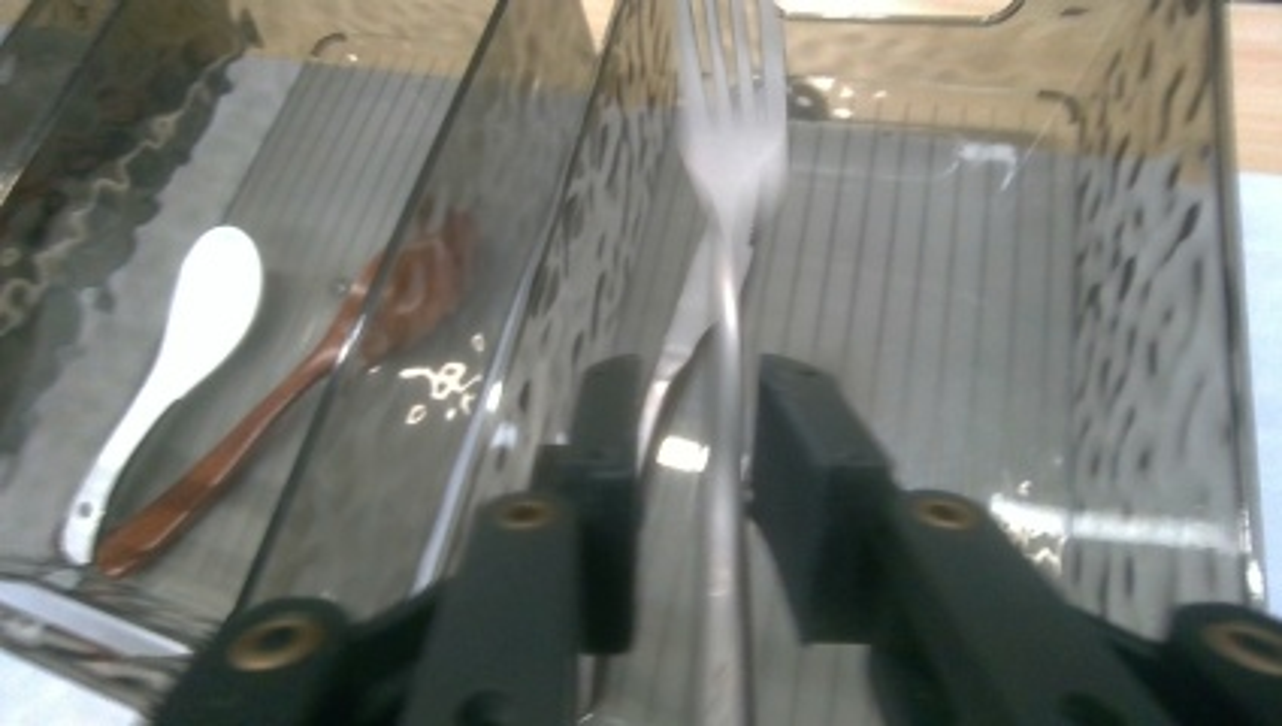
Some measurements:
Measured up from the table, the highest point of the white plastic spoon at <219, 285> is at 2.3 cm.
